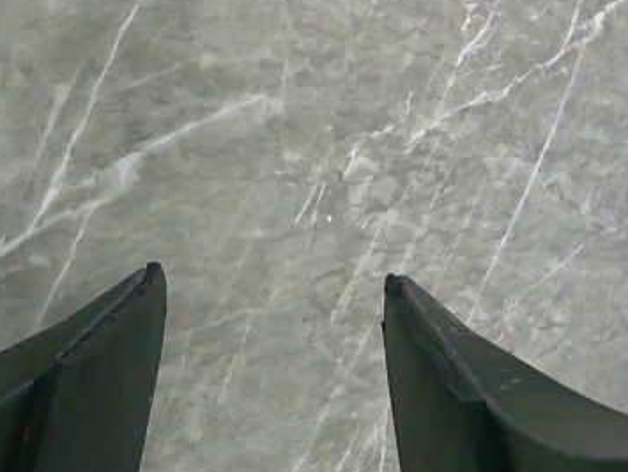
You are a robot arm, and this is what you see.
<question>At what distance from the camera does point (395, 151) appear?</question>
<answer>0.412 metres</answer>
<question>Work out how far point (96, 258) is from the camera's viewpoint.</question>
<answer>0.314 metres</answer>
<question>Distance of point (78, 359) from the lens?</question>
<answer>0.095 metres</answer>
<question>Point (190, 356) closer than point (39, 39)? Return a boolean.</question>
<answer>false</answer>
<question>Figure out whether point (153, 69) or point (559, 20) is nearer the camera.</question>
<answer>point (153, 69)</answer>
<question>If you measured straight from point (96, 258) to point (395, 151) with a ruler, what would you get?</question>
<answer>0.187 metres</answer>
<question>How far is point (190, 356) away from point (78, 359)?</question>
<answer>0.259 metres</answer>
